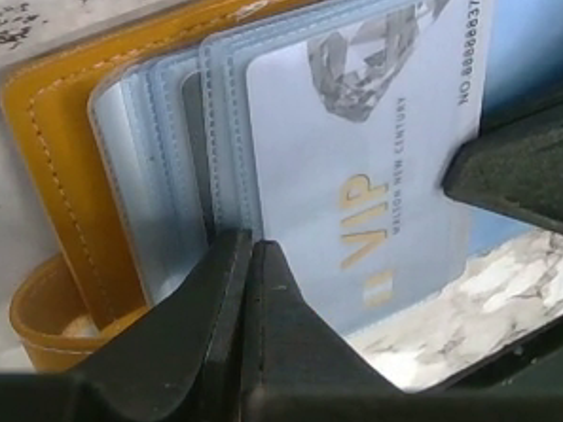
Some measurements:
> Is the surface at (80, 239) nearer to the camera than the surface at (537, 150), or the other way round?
surface at (80, 239)
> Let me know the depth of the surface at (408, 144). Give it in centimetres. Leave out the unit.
15.6
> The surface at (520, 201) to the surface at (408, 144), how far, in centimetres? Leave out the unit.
3.3
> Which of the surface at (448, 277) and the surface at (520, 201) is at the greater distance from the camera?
surface at (448, 277)
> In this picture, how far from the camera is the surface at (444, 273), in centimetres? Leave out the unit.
19.2
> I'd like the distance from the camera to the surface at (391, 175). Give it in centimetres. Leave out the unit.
15.9
